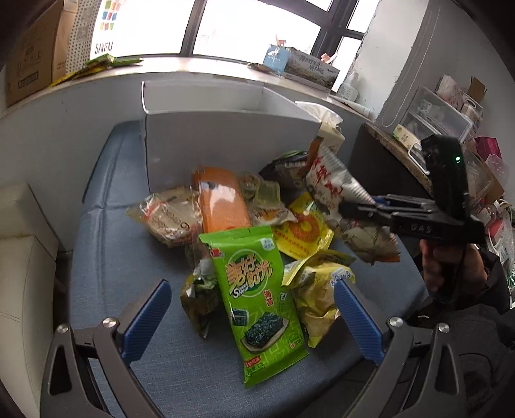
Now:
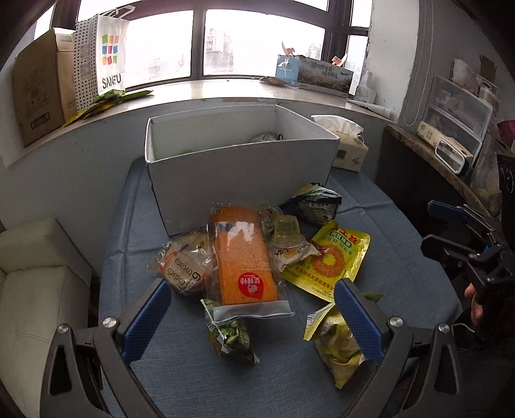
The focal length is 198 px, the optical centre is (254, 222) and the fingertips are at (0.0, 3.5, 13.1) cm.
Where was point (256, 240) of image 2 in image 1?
[238, 201]
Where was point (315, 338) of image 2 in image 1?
[292, 286]
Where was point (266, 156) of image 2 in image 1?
[252, 126]
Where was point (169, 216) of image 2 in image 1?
[155, 170]
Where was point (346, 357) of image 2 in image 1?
[322, 310]
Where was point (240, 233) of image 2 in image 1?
[223, 192]
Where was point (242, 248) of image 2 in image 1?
[225, 206]
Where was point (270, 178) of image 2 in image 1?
[254, 147]
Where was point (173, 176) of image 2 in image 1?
[166, 130]
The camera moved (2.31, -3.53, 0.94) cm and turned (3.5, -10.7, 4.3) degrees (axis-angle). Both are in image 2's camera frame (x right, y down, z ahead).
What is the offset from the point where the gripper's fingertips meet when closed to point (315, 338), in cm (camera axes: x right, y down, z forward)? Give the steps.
Match in image 1: (292, 286)
Lens distortion: too large to triangulate
Depth by eye ≈ 15.6 cm
Right of the camera ≈ 5.7 cm
Down from the camera ≈ 10.8 cm
Offset = (right, down, depth) − fingertips = (5.7, 10.8, 15.6) − (0.0, 3.5, 13.1) = (5.7, 7.3, 2.5) cm
Would the fingertips close on that exact spot? no
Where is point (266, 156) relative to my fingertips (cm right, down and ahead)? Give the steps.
Match in image 1: (252, 126)
Lens distortion: too large to triangulate
Depth by eye ≈ 24.8 cm
Right of the camera ≈ 1.6 cm
Down from the camera ≈ -8.6 cm
Offset = (right, down, depth) − fingertips = (1.6, -8.6, 24.8) − (0.0, 3.5, 13.1) = (1.6, -12.1, 11.7) cm
Would the fingertips close on that exact spot? no
